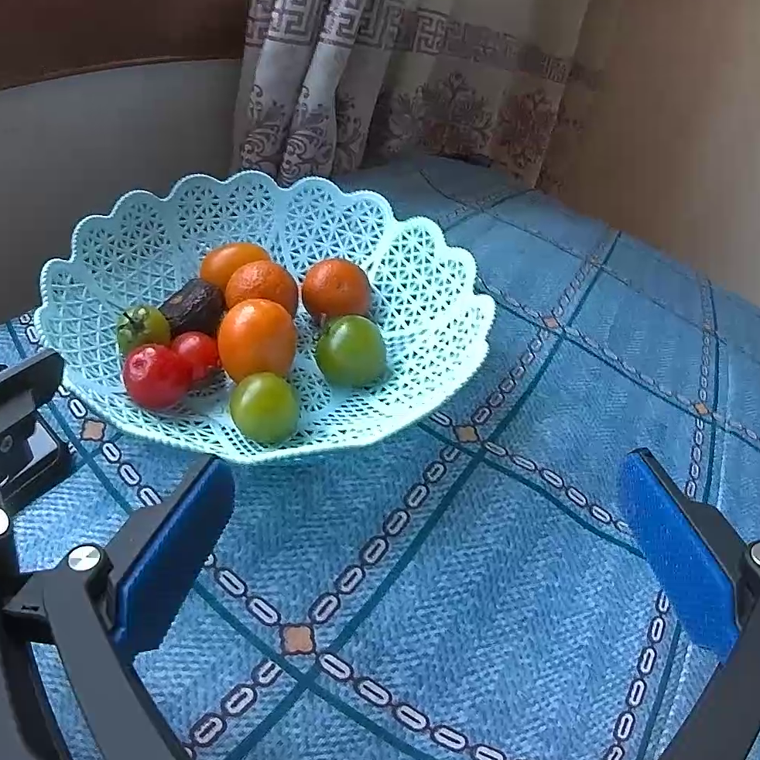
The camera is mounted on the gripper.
If this photo were rotated 180 degrees, would the green tomato at pixel x=350, y=351 end up to the left or right of the dark wrinkled fruit at pixel x=195, y=309?
(a) right
(b) left
b
Starting above the green tomato at pixel x=350, y=351, does the gripper need to move right in the image to reach the dark wrinkled fruit at pixel x=195, y=309?
(a) no
(b) yes
a
